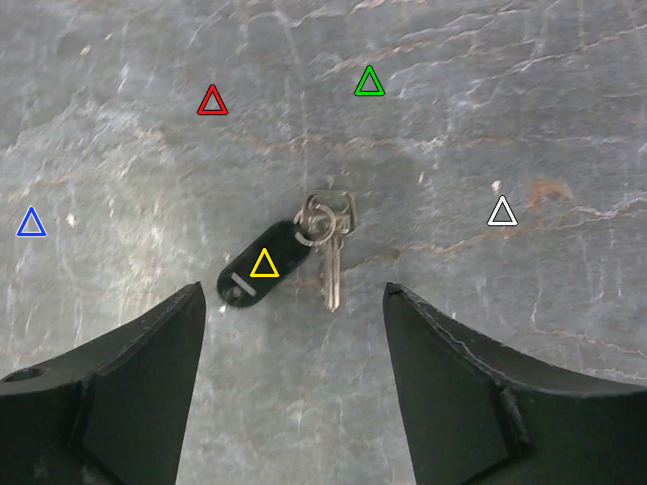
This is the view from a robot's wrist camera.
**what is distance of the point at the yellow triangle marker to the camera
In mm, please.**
The depth is 192 mm.

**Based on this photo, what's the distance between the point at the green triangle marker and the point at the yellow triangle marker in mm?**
Just about 91 mm.

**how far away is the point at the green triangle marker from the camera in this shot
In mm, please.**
About 189 mm.

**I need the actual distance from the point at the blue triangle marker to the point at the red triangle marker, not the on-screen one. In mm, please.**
Approximately 100 mm.

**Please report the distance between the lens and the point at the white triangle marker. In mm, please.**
Around 197 mm.

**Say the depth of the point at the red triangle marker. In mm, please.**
187 mm.

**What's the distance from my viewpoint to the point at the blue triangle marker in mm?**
Around 190 mm.

